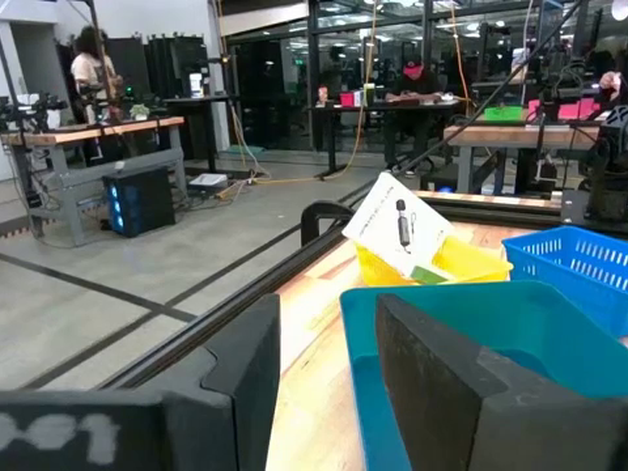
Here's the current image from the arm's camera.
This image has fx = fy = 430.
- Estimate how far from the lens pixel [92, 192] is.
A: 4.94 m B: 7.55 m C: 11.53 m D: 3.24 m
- D
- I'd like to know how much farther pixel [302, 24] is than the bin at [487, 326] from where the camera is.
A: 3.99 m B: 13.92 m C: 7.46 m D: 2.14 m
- A
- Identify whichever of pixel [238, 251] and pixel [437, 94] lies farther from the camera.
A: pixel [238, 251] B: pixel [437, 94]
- B
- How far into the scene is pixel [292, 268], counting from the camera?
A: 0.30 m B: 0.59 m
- B
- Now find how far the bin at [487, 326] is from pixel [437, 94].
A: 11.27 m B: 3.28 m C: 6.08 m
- B
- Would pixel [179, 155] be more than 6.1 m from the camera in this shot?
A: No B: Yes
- A
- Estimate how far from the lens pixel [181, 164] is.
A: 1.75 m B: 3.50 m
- B
